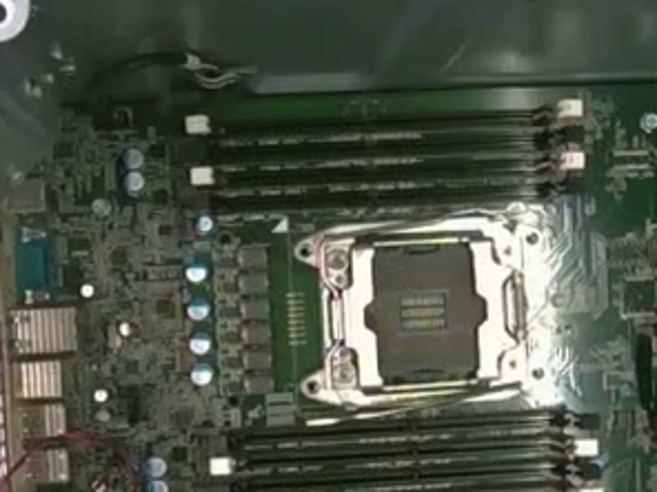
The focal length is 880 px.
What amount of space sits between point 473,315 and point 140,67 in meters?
0.165

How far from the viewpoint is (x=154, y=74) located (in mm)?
326

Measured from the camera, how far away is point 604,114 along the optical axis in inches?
15.00

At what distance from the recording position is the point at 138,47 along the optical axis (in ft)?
0.973

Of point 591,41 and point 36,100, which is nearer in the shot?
point 36,100

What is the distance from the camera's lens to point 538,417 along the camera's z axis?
0.365m

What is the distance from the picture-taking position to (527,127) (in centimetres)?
37.3

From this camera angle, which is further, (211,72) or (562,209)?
(562,209)

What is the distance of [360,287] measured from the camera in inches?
14.12

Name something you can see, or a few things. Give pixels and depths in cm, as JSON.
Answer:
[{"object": "motherboard", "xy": [136, 340], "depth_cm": 35.3}, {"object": "CPU socket", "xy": [427, 302], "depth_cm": 36.4}]

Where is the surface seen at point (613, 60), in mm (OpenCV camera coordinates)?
(109, -70, 352)

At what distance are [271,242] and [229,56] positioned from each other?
0.269 ft

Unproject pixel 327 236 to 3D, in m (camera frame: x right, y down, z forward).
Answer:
(-0.001, -0.003, 0.363)

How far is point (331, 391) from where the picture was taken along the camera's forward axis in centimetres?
35.9

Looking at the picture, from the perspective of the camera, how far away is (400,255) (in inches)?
14.35

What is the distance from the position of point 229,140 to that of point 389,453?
0.473 feet

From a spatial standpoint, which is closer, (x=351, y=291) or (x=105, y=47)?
(x=105, y=47)

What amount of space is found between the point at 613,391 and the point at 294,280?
142 millimetres
